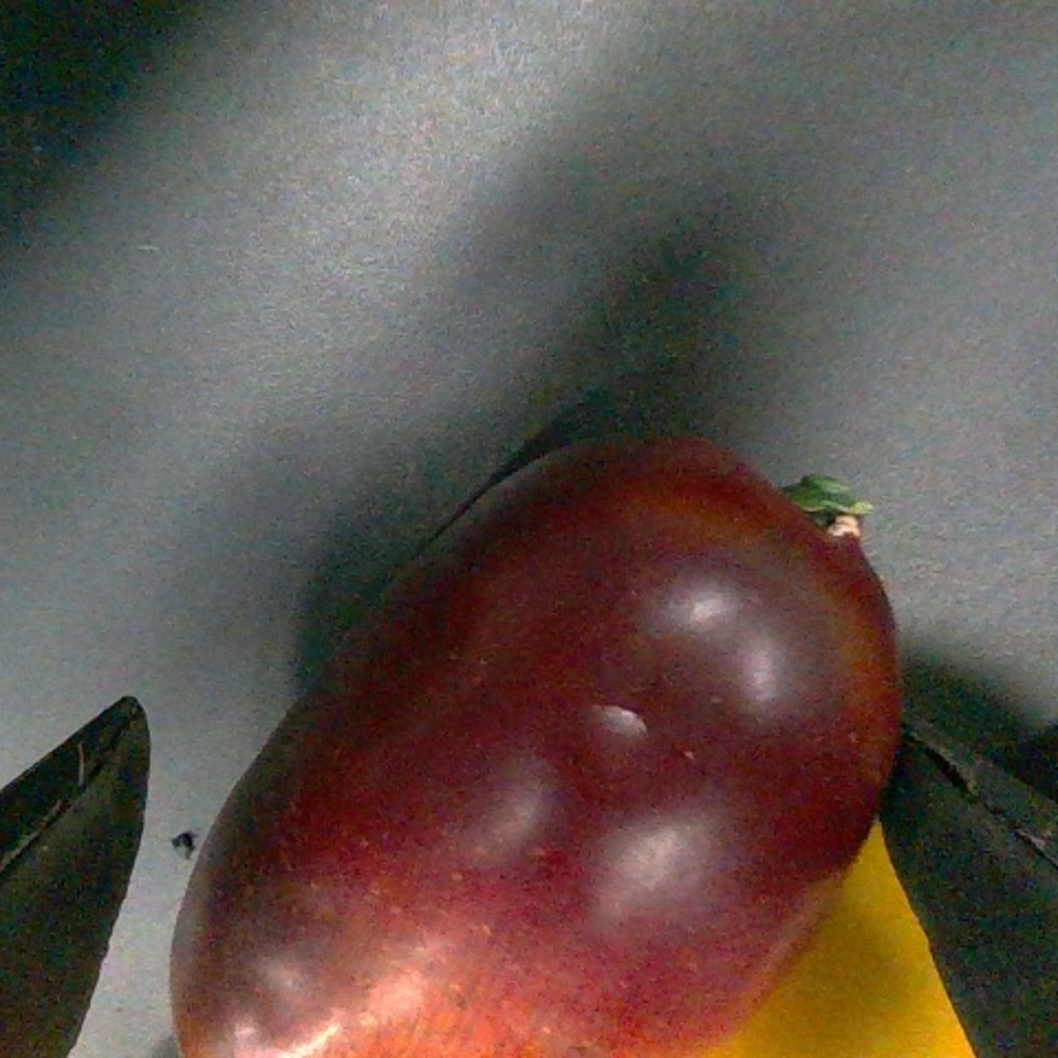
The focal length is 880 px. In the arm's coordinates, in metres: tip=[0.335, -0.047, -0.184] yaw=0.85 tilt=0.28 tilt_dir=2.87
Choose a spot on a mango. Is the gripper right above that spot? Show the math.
Mango: at (569, 796)
Spot straight below the gripper: (506, 736)
Offset right in the picture ≈ 0.007 m
Offset up in the picture ≈ 0.004 m
Picture right, in the arm's axes = (cos(yaw), sin(yaw)) = (cos(0.85), sin(0.85)) = (0.660, 0.751)
Picture up, in the arm's axes = (-sin(yaw), cos(yaw)) = (-0.751, 0.660)
Move = offset right × picture right + offset up × picture up = 0.007 × (0.660, 0.751) + 0.004 × (-0.751, 0.660) = (0.002, 0.008) m
Target = tip + move = (0.335, -0.047) + (0.002, 0.008) = (0.337, -0.039) m
Length of the move = √(0.002² + 0.008²) = 0.008 m
Lined up (within 0.02 m)? 0.008 < 0.02, so yes
